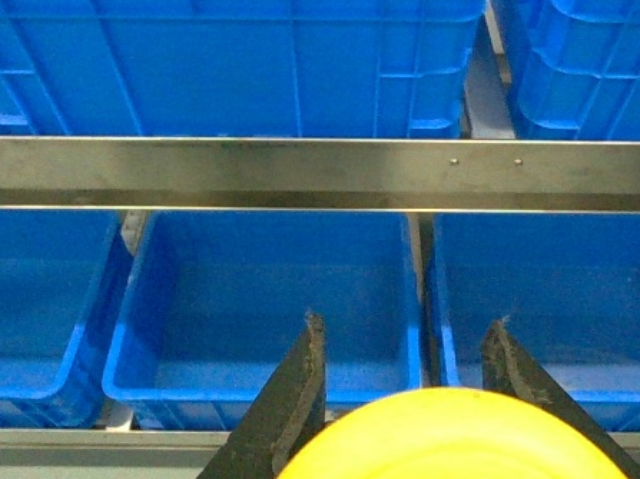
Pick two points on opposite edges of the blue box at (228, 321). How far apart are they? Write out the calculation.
Real size ≈ 42.2 cm
Edge pixels: (119, 321), (418, 321)
Apparent size = 418 - 119 = 299 px
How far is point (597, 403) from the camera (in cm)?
72.3
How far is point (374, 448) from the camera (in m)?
0.067
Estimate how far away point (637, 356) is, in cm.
90.4
